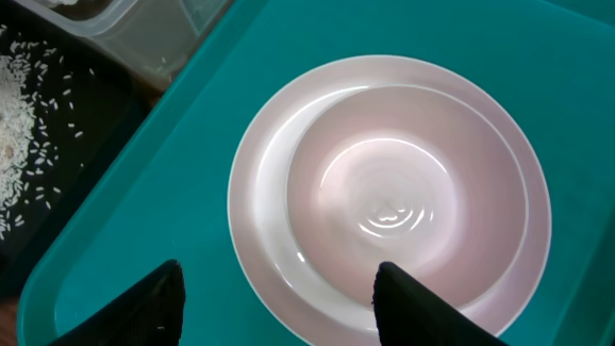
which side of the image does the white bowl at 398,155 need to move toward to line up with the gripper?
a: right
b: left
b
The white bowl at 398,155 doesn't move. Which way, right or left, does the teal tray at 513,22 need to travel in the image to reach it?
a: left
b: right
a
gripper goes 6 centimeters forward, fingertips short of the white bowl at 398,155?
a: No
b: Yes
b
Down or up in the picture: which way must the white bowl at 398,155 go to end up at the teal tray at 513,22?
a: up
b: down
a
